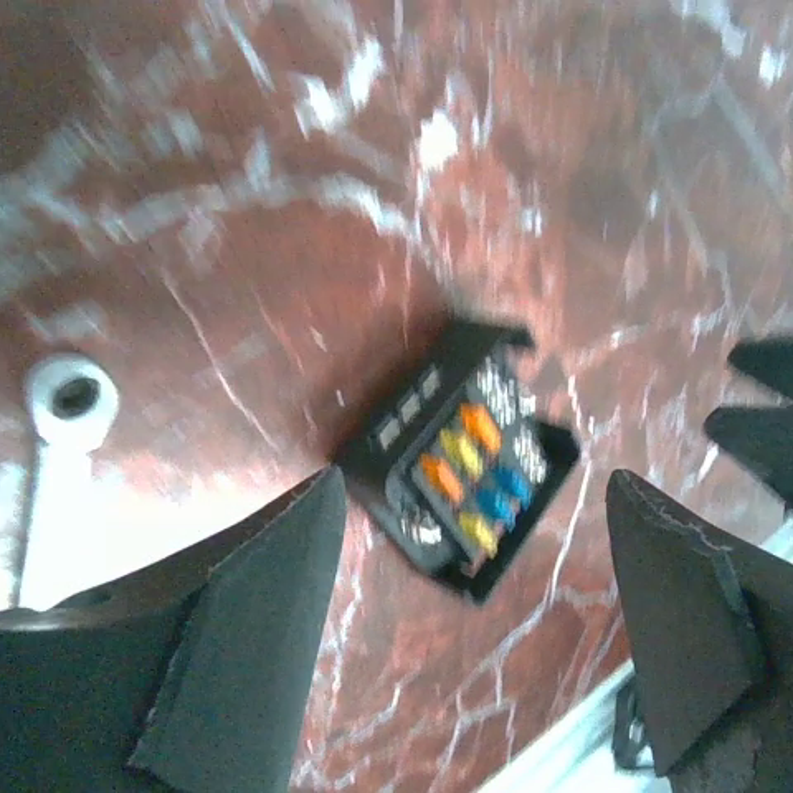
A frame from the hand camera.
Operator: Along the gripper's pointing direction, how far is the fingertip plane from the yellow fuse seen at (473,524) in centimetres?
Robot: 4.0 centimeters
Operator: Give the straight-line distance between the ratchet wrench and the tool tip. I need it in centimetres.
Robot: 9.9 centimeters
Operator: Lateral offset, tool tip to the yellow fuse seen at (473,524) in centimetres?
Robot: Right: 0.4 centimeters
